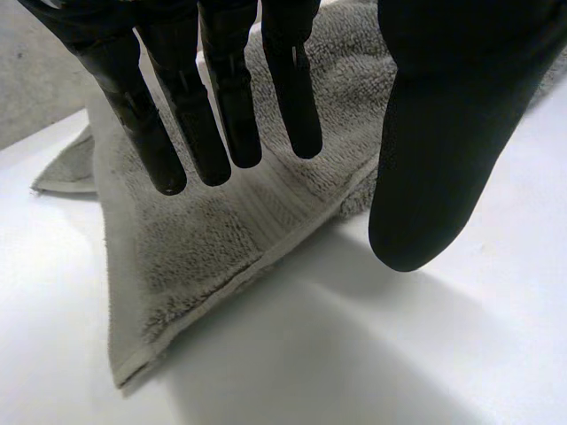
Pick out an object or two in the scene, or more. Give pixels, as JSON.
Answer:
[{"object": "towel", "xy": [196, 258]}]

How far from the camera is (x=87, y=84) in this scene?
0.566m

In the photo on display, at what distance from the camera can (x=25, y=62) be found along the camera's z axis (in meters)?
0.513

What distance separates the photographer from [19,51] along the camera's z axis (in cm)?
50.5

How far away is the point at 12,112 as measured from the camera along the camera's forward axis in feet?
1.725

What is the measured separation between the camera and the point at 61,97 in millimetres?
553
